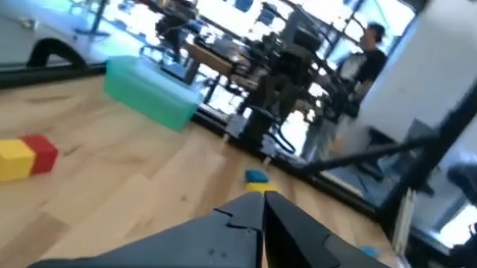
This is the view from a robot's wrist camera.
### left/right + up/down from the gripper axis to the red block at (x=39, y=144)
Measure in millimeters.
217 millimeters left and 59 millimeters down

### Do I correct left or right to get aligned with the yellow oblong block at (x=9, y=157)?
Left

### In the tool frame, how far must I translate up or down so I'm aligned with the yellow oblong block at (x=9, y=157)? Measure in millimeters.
59 millimeters down

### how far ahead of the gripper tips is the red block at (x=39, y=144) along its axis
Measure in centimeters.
Around 23.4 centimeters

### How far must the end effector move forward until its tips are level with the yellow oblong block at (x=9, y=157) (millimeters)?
Around 194 millimeters

